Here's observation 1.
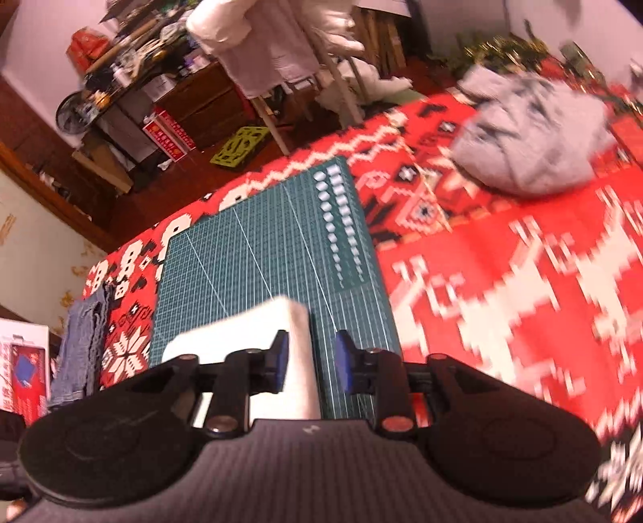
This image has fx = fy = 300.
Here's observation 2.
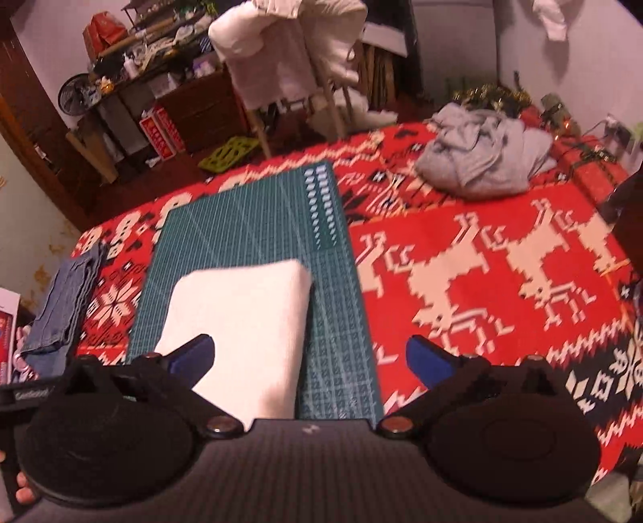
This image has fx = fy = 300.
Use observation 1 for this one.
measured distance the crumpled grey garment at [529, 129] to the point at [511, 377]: 0.7 feet
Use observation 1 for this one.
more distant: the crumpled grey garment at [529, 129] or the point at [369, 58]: the point at [369, 58]
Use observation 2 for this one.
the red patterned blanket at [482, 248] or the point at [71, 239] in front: the red patterned blanket at [482, 248]
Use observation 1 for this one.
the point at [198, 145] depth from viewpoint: 6.0 feet
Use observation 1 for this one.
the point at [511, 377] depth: 0.6 feet
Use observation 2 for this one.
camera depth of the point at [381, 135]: 1.6 feet
